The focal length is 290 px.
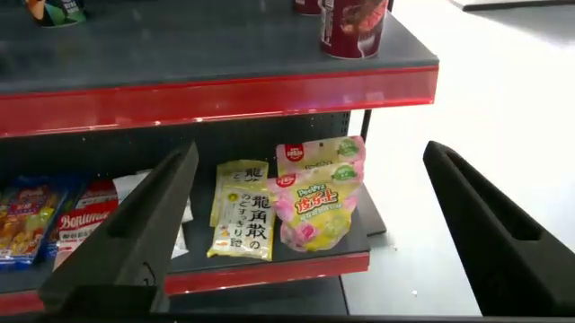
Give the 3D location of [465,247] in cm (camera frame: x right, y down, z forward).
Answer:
(5.6, 2.7, 9.2)

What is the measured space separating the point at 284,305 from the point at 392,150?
115.1 cm

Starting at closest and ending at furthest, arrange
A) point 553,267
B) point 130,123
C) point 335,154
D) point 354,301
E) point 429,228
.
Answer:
point 553,267
point 130,123
point 335,154
point 354,301
point 429,228

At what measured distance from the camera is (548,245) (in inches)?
2.88

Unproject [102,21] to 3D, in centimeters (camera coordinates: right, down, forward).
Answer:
(-27.5, -21.3, 44.3)

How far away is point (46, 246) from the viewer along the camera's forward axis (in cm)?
63.4

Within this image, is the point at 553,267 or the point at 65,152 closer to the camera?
the point at 553,267

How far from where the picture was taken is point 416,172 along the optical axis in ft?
5.34

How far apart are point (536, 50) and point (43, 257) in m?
3.51

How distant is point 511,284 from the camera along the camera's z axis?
0.236 ft

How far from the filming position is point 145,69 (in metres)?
0.32

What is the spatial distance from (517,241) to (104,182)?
85.8cm

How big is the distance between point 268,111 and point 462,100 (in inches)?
87.92

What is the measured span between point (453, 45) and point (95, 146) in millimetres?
2890

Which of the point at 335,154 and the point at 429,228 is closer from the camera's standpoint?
the point at 335,154

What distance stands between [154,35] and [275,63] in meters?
0.19

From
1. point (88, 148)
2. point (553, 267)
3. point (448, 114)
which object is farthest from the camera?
point (448, 114)

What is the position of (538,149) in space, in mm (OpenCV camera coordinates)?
(1529, -78, 1780)

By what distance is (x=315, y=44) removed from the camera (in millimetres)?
354

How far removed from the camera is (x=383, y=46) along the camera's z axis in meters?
0.34

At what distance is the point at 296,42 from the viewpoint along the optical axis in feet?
1.17

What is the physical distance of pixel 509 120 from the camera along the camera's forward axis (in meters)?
1.96

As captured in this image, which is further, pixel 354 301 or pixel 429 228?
pixel 429 228
